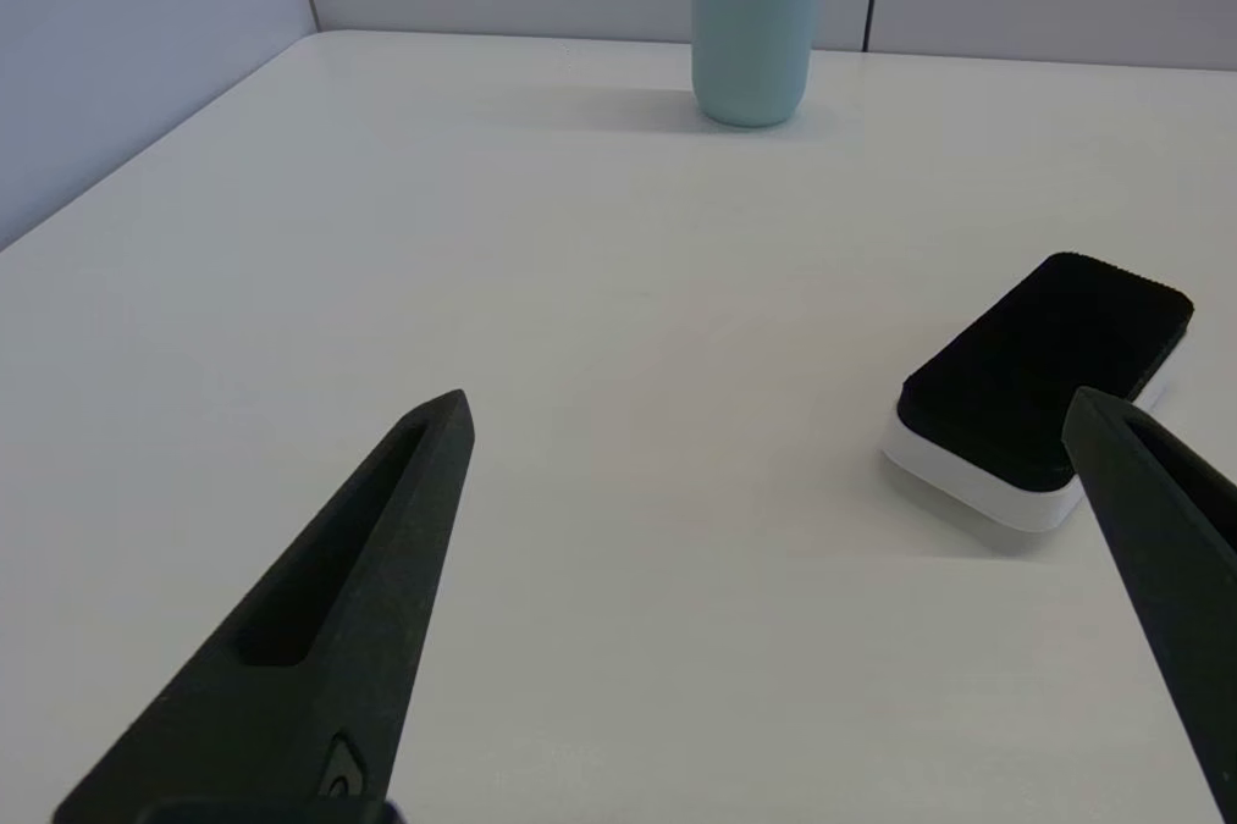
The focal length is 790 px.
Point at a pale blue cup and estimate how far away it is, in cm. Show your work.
Position in the image: (754, 34)
Opposite edges: (692, 63), (807, 63)
Size in pixels = 807 - 692 = 115 px
True size ≈ 6.6 cm
Distance from the camera = focal length × true size / size in pixels = 790 × 6.6 / 115 = 45.3 cm
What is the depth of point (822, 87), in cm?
53.4
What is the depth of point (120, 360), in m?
0.292
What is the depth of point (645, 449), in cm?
26.2
